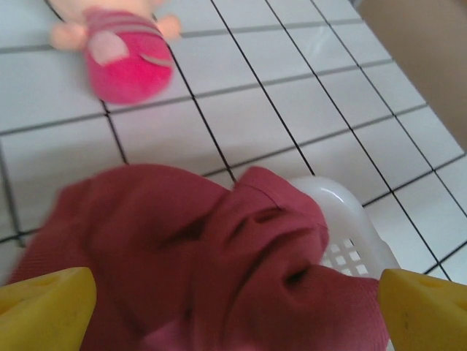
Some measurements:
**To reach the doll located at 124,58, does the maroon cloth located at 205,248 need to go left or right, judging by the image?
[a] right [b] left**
[b] left

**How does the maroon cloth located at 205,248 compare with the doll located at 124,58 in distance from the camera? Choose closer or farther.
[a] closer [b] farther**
[a] closer

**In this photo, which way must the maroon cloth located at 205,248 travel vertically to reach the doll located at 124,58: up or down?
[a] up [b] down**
[a] up

